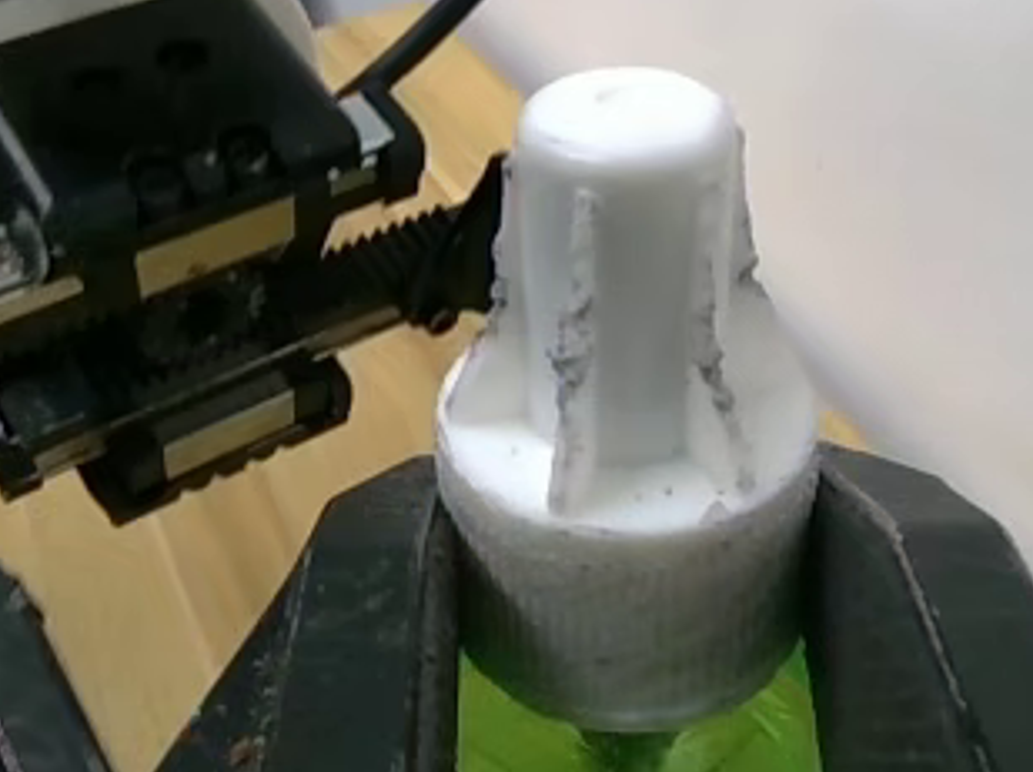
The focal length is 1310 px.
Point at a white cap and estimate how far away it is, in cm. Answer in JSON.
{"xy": [626, 422], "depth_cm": 7.9}
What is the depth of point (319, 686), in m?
0.069
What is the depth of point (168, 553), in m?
0.395
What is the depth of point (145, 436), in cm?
15.3
